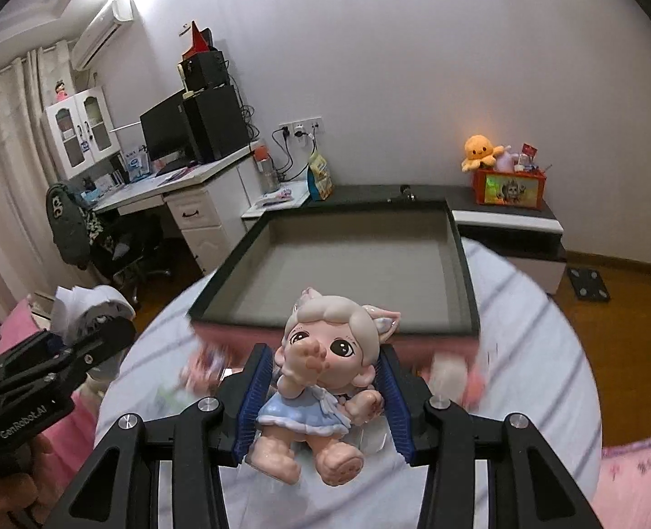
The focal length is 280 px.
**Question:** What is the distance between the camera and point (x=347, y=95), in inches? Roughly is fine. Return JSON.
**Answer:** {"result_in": 46}

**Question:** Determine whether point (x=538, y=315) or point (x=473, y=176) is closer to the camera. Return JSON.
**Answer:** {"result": "point (x=538, y=315)"}

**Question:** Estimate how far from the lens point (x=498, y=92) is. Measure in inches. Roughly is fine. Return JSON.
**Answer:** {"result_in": 36}

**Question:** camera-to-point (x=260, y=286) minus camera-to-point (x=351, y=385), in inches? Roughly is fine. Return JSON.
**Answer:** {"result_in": 10}

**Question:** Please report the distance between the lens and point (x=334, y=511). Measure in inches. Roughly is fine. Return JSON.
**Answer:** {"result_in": 6}

